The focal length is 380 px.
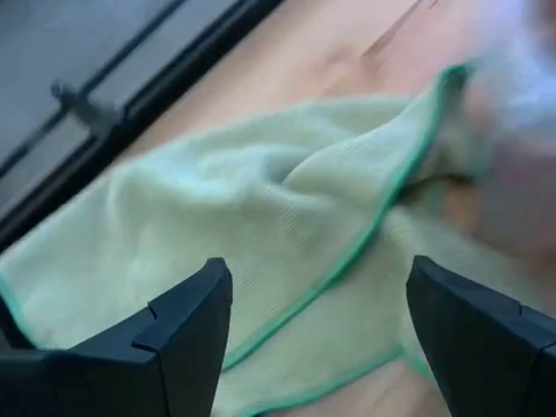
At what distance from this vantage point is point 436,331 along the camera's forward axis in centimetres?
8.7

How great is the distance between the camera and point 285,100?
11.37 inches

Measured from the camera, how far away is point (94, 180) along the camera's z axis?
0.300 meters

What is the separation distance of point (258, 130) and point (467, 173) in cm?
14.1

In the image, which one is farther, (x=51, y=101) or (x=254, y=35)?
(x=51, y=101)

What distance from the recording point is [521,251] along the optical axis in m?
0.207

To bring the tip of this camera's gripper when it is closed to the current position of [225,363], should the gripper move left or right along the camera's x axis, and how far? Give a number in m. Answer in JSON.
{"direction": "left", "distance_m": 0.043}

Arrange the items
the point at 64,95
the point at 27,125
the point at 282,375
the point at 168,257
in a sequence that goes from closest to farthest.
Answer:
the point at 282,375 → the point at 168,257 → the point at 64,95 → the point at 27,125

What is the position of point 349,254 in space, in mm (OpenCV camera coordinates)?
(43, 27, 223)

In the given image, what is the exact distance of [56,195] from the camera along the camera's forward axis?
0.957 feet

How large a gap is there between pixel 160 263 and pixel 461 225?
0.636 feet

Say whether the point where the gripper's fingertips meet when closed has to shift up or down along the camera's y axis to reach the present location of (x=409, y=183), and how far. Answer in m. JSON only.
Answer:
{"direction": "up", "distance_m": 0.035}

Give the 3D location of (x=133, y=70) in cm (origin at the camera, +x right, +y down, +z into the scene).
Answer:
(-12.6, -12.1, 32.9)

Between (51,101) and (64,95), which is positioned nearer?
(64,95)

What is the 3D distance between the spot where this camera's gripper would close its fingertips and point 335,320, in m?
0.120

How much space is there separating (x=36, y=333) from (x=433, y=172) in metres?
0.276

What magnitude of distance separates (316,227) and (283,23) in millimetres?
194

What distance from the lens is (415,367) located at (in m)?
0.200

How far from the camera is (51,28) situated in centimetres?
192.6

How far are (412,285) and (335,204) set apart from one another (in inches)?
5.14

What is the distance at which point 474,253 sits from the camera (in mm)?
212

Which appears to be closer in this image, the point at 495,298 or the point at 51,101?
the point at 495,298

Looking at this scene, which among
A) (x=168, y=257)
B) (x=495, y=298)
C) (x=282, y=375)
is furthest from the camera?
(x=168, y=257)

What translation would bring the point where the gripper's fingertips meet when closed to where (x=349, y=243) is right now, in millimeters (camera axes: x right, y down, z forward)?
(31, 1, 116)

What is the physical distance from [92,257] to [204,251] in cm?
8.6

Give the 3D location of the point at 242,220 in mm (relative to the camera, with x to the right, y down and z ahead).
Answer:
(-22, 8, 239)

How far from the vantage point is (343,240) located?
227 mm
